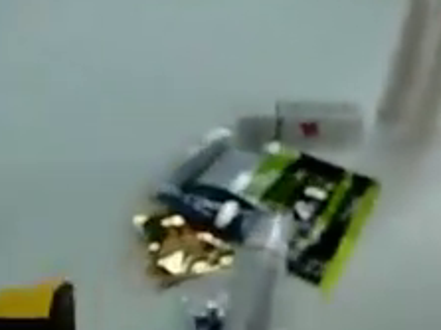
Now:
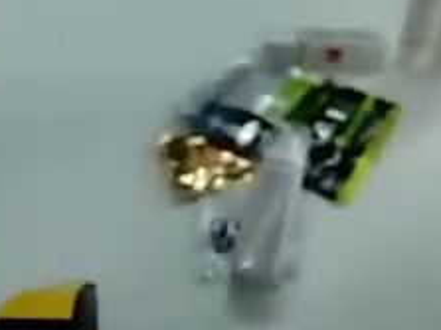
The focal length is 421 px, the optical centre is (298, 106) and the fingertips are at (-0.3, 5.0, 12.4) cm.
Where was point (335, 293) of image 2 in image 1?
out of view
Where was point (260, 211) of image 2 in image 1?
[245, 302]
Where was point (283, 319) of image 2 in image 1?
out of view
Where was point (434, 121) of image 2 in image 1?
[412, 195]
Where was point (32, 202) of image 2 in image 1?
[3, 277]
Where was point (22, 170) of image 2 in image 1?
out of view
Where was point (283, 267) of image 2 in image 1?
out of view
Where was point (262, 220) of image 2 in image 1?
[247, 311]
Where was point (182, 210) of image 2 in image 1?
[162, 295]
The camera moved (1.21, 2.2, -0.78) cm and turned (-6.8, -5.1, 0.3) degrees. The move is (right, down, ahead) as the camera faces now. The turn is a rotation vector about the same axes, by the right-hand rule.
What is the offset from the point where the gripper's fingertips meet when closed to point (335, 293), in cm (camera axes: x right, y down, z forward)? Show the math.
Same point in image 1: out of view, so can't triangulate
Depth by eye ≈ 23.1 cm
Right of the camera ≈ 2.1 cm
Down from the camera ≈ 11.0 cm
Offset = (right, down, depth) - fingertips = (2.1, 11.0, 23.1) - (-0.3, 5.0, 12.4) = (2.4, 6.0, 10.7) cm
Between the fingers? no
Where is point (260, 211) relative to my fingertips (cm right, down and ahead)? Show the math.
Same point in image 1: (245, 302)
Lens distortion: too large to triangulate
Depth by eye ≈ 23.3 cm
Right of the camera ≈ -2.2 cm
Down from the camera ≈ 6.0 cm
Offset = (right, down, depth) - fingertips = (-2.2, 6.0, 23.3) - (-0.3, 5.0, 12.4) = (-1.9, 1.0, 10.9) cm
Between the fingers? no
